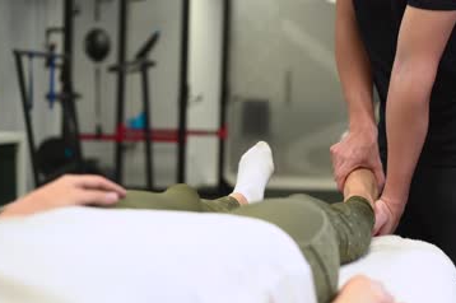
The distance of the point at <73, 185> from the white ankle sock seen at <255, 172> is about 1.1m.
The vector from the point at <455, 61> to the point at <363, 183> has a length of 0.5m.
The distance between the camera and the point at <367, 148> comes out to 3.5m.
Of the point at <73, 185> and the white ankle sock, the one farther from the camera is the white ankle sock.
